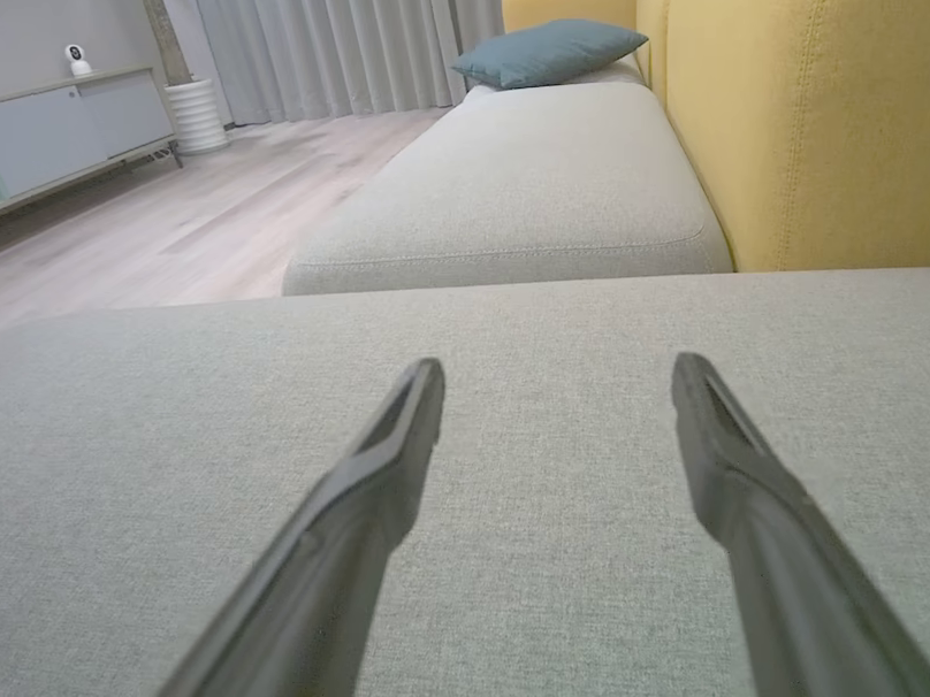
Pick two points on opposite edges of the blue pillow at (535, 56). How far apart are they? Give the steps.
Real span: about 51.3 cm
Endpoints: (468, 76), (631, 30)
Span in pixels = sqrt((631 - 468)^2 + (76 - 30)^2) = 169 px
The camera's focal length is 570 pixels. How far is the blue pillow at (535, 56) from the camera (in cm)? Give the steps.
Depth = focal length * real span / span in pixels = 570 * 51.3 / 169 = 173.0 cm
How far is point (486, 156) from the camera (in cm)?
89.4
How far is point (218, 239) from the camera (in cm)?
185.1
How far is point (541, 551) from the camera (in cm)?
24.4
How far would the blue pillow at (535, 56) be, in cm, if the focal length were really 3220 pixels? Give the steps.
Depth = focal length * real span / span in pixels = 3220 * 51.3 / 169 = 977.4 cm
